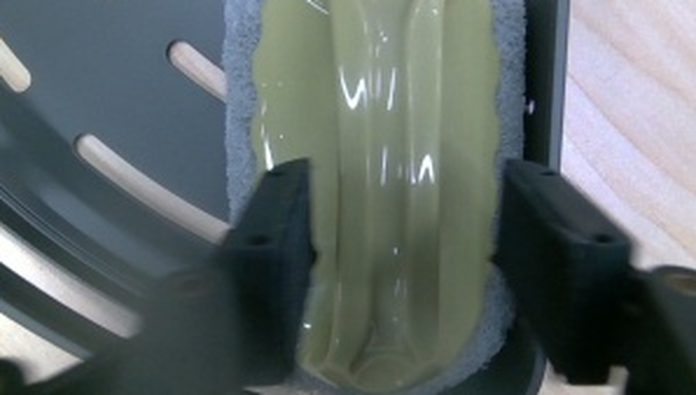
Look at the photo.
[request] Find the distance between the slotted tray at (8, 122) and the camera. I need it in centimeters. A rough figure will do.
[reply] The camera is 15 cm from the slotted tray at (8, 122).
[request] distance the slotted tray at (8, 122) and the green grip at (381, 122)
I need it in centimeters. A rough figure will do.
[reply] Just about 12 cm.
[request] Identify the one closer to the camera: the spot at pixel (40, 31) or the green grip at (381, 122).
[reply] The green grip at (381, 122), by the look of it.
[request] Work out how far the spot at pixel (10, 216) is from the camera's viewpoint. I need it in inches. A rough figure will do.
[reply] Looks like 6 in.
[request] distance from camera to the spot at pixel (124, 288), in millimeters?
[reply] About 164 mm.
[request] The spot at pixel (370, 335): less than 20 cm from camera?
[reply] Yes.
